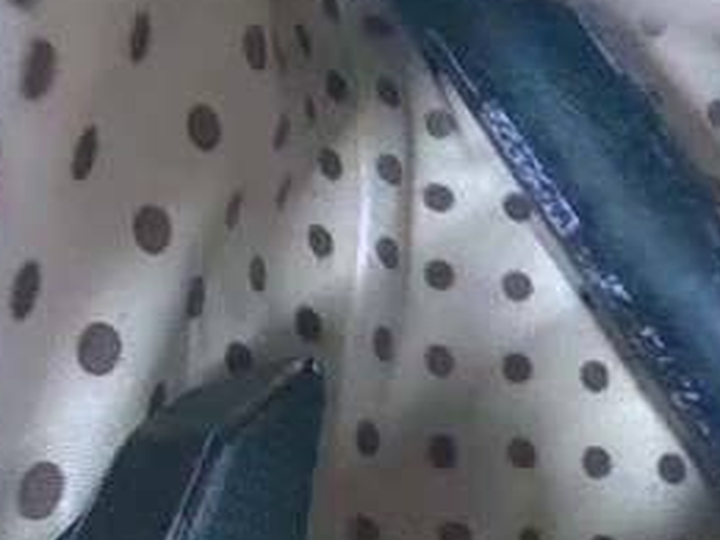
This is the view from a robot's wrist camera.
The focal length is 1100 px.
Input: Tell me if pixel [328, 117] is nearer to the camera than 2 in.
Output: No.
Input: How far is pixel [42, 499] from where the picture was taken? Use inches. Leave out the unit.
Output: 3.0
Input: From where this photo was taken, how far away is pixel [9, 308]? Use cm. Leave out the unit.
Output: 7.4
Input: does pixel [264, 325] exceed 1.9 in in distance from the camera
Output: Yes.
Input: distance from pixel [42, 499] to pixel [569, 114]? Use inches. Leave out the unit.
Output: 2.7
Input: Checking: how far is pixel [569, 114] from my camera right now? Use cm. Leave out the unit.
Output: 11.7
